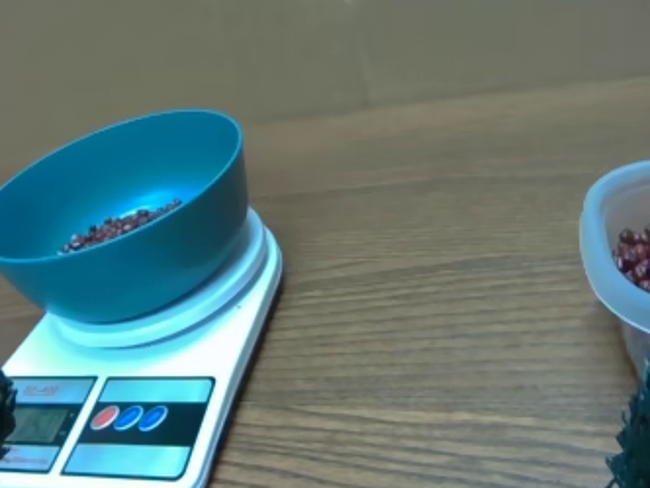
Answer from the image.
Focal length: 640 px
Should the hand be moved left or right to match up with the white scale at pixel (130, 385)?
With respect to the fingers, the white scale at pixel (130, 385) is located on the left.

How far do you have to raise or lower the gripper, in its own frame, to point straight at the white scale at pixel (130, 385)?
In the gripper's own frame, the vertical correction needed to align with the white scale at pixel (130, 385) is 17.6cm down.

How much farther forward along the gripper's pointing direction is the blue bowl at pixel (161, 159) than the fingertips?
Ignoring sideways offset, the blue bowl at pixel (161, 159) is ahead of the fingertips along the gripper's pointing direction by 35.3cm.

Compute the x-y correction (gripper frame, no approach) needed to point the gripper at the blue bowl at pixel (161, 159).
To line the gripper up with the blue bowl at pixel (161, 159) in its own frame, it should move 12.1cm left and 11.4cm down.

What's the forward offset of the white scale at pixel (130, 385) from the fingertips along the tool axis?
Along where the gripper points, the separation between its tips and the white scale at pixel (130, 385) is 19.0cm.

